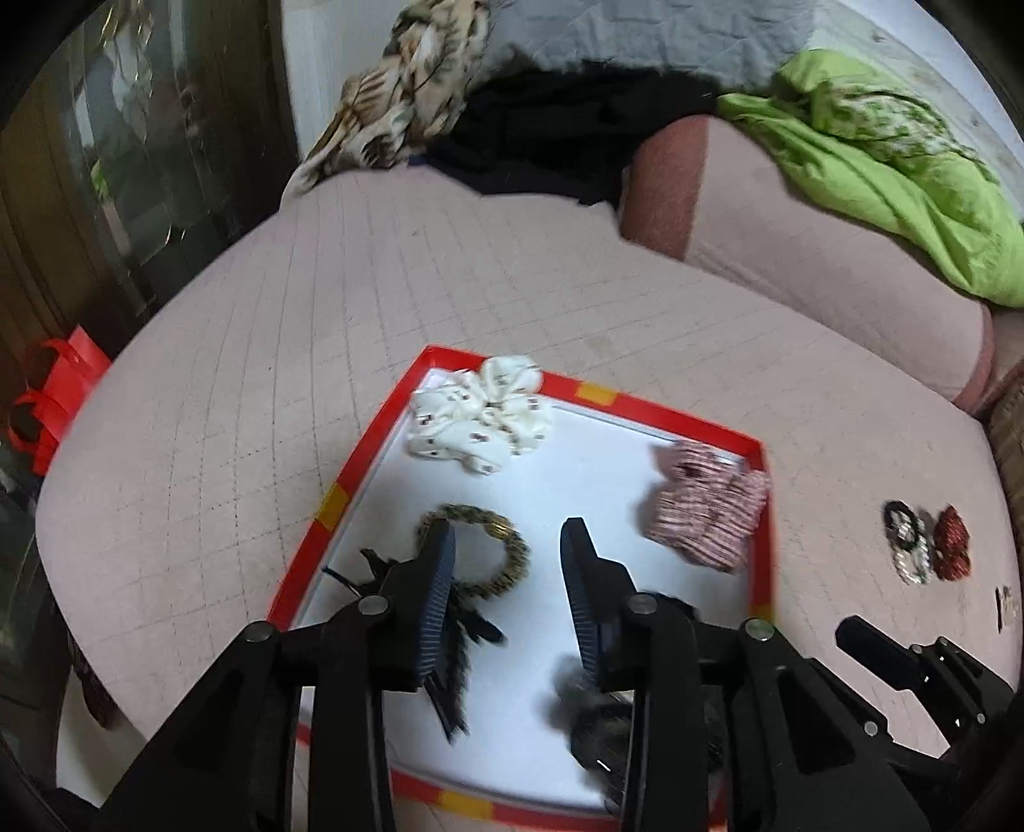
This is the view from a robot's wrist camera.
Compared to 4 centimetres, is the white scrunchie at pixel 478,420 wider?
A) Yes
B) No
A)
